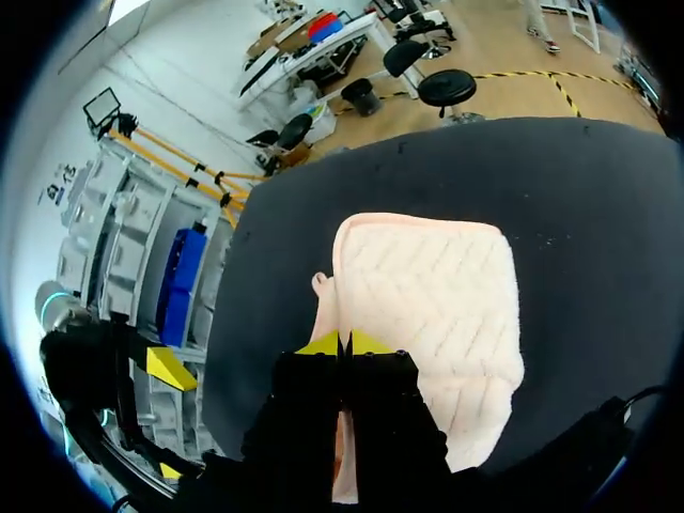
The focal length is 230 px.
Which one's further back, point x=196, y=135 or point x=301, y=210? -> Point x=196, y=135
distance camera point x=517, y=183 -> 0.6 ft
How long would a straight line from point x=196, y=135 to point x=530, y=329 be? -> 8.0 ft
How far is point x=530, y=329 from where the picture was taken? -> 0.4 ft
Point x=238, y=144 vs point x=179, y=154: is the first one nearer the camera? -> No
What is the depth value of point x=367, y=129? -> 5.2 ft
